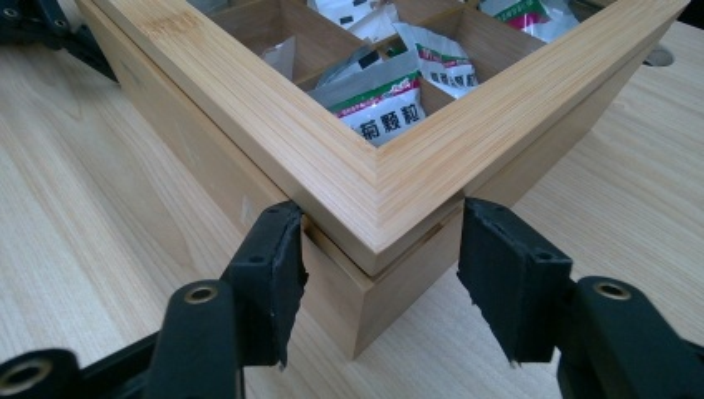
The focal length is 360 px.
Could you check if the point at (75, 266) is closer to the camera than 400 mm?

Yes

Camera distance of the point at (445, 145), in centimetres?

9.4 cm

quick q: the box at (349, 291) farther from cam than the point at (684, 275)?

No

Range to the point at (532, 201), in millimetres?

209 mm

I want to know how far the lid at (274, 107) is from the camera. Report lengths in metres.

0.097 m

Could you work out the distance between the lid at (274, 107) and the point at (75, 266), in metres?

0.148 m

